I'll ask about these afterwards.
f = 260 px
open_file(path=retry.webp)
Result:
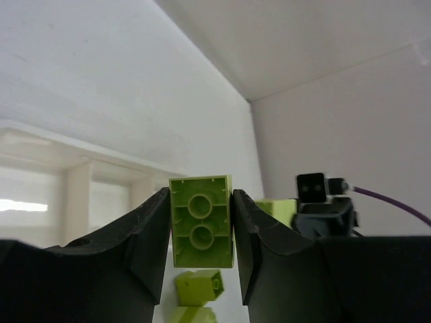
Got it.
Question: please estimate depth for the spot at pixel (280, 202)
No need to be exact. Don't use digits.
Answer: Two hundred three millimetres

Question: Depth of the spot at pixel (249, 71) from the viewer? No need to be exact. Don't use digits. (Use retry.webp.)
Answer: Seven hundred ninety-nine millimetres

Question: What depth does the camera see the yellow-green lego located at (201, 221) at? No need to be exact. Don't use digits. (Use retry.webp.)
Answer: One hundred thirty-six millimetres

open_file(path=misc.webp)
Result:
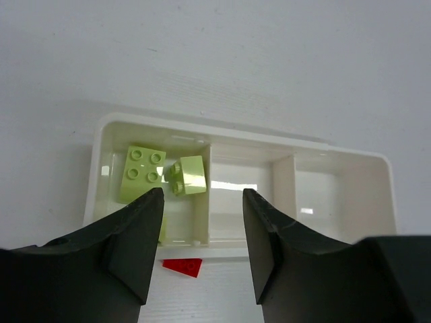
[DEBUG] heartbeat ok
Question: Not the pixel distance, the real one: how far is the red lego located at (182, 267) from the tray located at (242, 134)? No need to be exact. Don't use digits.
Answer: One hundred twenty-four millimetres

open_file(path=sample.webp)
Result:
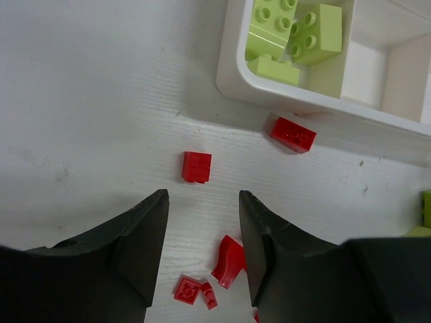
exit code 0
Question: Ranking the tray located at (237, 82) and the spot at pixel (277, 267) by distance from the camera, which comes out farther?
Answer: The tray located at (237, 82)

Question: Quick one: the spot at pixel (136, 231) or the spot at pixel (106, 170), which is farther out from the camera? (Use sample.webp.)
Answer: The spot at pixel (106, 170)

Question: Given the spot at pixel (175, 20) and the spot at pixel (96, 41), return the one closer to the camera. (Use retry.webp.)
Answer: The spot at pixel (96, 41)

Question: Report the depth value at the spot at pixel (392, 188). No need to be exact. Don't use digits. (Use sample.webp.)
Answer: Two hundred sixty-five millimetres

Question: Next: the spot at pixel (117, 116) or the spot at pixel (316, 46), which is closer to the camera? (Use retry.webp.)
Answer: The spot at pixel (117, 116)

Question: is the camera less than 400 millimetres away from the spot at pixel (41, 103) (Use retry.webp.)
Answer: Yes

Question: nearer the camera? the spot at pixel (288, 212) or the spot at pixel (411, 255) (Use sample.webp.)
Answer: The spot at pixel (411, 255)

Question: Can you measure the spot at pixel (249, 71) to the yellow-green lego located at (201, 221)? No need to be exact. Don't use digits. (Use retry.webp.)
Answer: Seven hundred forty-two millimetres

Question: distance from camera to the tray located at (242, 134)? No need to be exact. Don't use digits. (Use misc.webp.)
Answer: Two hundred fifteen millimetres

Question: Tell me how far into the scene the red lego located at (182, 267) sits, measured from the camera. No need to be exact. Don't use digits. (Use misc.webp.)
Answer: Two hundred twenty-five millimetres

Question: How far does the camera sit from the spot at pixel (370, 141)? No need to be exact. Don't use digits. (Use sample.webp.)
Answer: Two hundred fifty millimetres

